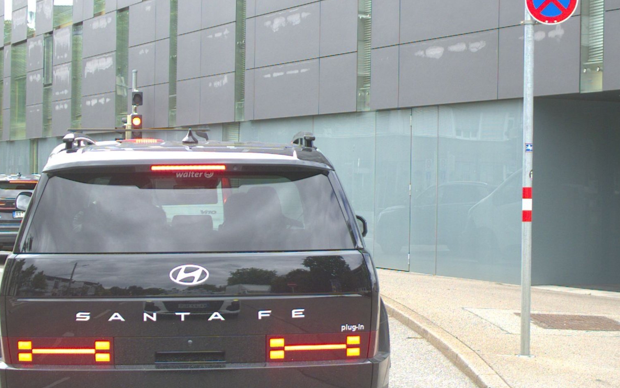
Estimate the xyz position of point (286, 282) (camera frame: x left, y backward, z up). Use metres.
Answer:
(0.10, -5.96, -0.37)

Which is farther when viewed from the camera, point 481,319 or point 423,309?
point 423,309

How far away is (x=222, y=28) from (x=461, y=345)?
20569 mm

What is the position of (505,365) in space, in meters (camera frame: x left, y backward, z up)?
(-1.52, -10.95, -1.32)

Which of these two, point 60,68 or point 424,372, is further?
point 60,68

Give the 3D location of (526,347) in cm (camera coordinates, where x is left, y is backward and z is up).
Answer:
(-186, -1212, -130)

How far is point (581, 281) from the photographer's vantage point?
69.4 ft

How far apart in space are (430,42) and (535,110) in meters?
3.04

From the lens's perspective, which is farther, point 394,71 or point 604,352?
point 394,71

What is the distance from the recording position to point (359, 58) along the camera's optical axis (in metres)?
25.5

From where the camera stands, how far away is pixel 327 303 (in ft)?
19.5

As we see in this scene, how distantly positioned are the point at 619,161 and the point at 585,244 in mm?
1373

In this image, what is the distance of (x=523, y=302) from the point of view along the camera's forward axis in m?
17.2

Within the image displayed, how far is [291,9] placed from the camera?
28.2 m

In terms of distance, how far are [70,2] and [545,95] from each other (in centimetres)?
2519

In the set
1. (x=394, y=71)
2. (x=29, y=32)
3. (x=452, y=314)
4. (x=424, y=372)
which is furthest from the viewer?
(x=29, y=32)

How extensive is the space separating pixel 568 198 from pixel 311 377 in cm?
1558

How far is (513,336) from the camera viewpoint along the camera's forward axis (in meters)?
12.9

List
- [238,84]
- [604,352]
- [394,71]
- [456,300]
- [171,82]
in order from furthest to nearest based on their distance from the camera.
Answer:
[171,82] > [238,84] > [394,71] > [456,300] > [604,352]

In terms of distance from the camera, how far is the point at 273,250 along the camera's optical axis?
5994 mm

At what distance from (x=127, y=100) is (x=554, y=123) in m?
18.7

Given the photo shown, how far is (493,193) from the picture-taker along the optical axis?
21991 mm

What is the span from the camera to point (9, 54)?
48996 mm
